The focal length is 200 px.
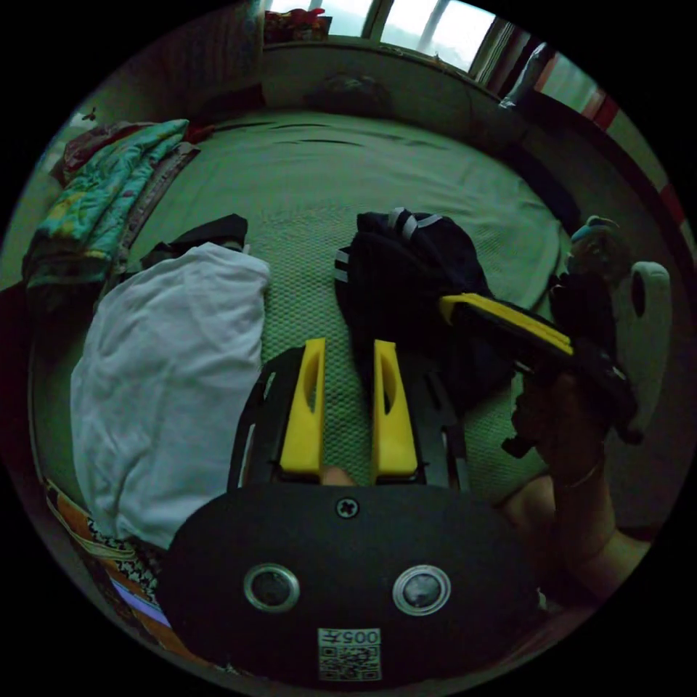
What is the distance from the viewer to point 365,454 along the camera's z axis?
7.76 inches

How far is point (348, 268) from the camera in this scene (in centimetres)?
21.6

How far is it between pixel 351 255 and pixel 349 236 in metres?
0.08

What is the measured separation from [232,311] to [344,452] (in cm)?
17.8

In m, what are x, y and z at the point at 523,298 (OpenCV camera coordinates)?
(0.335, -0.108, 0.305)

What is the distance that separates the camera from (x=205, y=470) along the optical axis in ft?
0.50

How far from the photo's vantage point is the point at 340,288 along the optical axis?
22.9 cm

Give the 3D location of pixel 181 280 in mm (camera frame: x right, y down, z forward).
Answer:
(-178, -77, 162)

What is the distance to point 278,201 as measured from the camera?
270mm

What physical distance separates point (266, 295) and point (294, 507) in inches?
8.66

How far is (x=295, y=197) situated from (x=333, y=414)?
34.1cm

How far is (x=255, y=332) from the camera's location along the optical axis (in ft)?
0.61

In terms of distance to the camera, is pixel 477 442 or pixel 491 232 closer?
pixel 477 442

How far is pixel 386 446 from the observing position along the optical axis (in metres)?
0.07

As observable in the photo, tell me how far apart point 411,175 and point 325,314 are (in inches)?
17.23

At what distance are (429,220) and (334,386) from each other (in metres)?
0.27

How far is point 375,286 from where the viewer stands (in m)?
0.20

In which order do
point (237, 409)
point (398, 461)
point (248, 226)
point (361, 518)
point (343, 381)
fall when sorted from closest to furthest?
point (361, 518), point (398, 461), point (237, 409), point (343, 381), point (248, 226)

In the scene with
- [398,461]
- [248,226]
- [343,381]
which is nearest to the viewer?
[398,461]

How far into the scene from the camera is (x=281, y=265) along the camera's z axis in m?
0.23

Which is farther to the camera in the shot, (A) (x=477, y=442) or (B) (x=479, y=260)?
(B) (x=479, y=260)

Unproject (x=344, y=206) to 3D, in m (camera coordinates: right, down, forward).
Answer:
(-0.011, -0.241, 0.283)

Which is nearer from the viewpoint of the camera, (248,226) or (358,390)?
(358,390)
